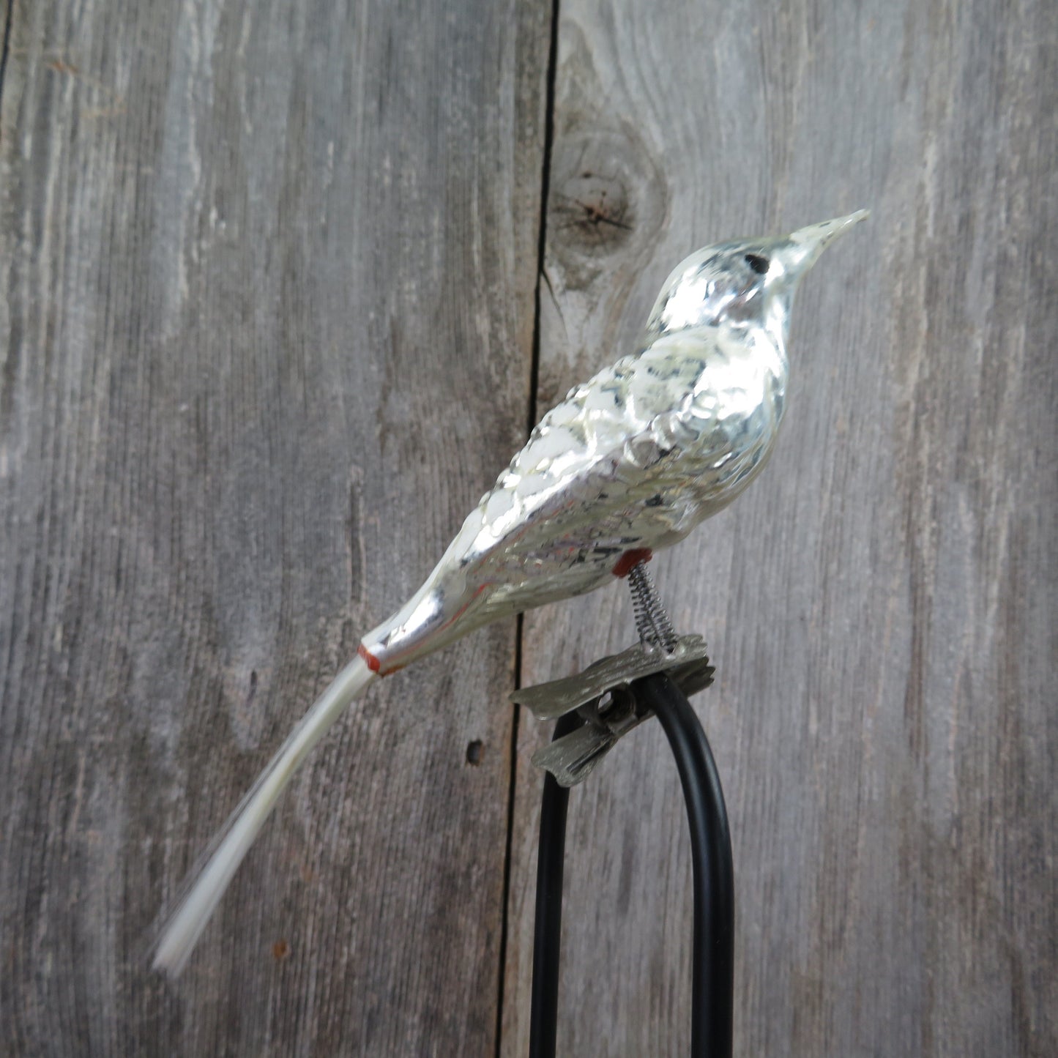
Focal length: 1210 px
The real width of the metal clip is roughly 1.2 cm.
The span of the coiled metal spring from edge to edge is 0.5 cm.
Out of the long white tail and the mercury glass bird ornament, the one that is bigger in person is the mercury glass bird ornament.
At its longest, the metal clip measures roughly 3.2 cm.
Of the mercury glass bird ornament and the metal clip, the lower depth value goes to the mercury glass bird ornament.
